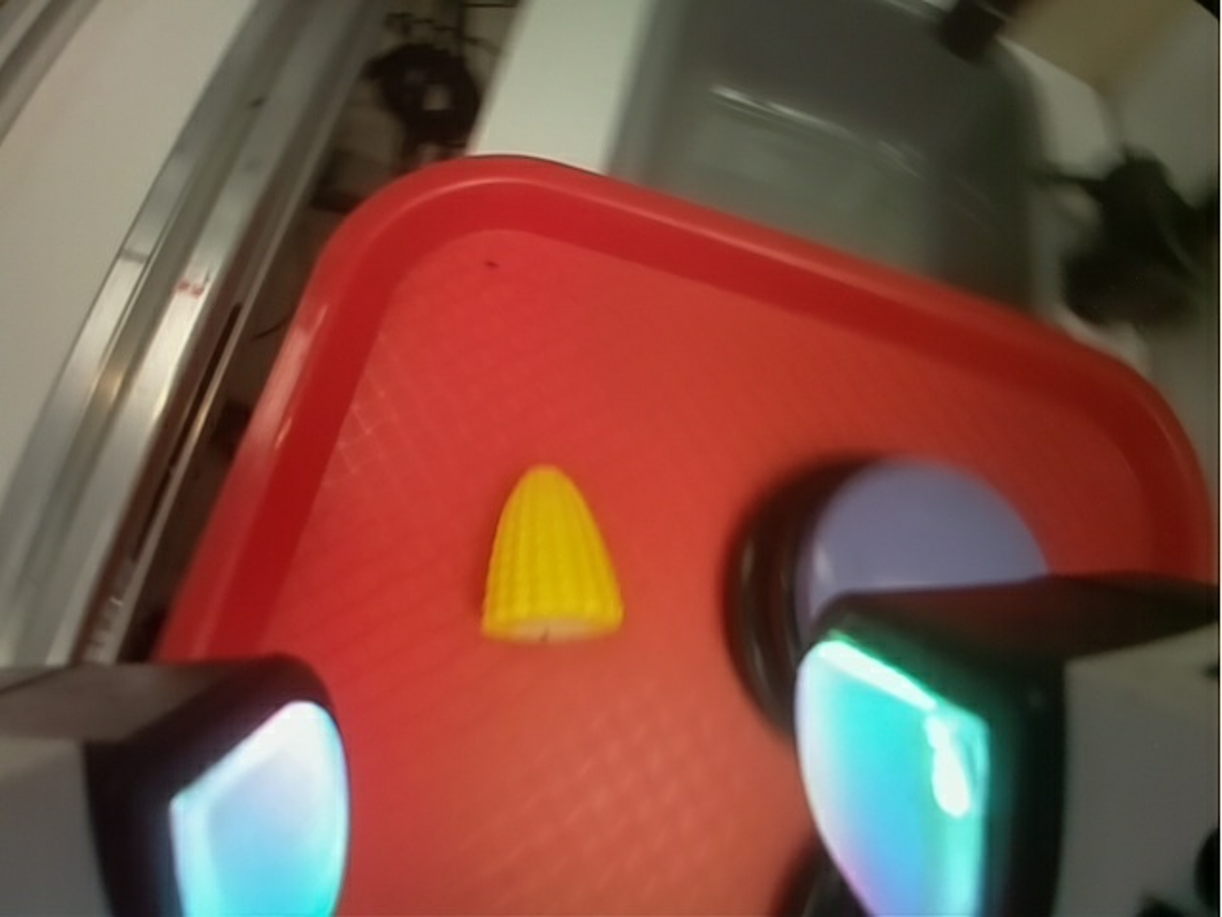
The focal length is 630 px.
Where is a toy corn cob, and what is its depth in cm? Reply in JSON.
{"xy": [554, 591], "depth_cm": 13.6}
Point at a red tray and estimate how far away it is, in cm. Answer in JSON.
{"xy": [506, 316], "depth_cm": 18.2}
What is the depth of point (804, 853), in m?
0.15
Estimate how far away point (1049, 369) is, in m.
0.20
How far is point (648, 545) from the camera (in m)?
0.17
